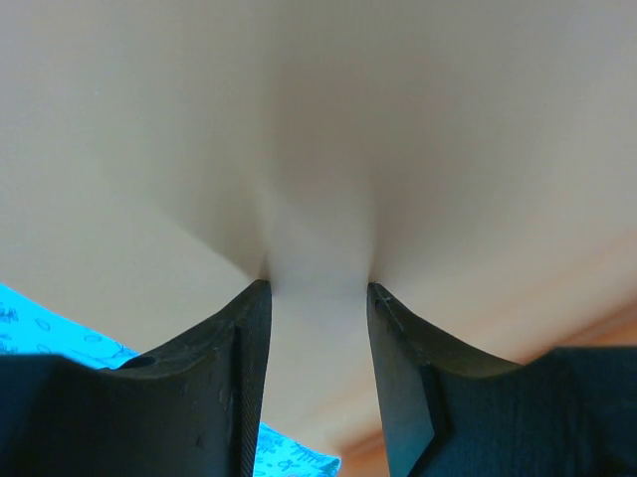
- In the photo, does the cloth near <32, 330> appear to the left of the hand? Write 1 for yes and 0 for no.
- 1
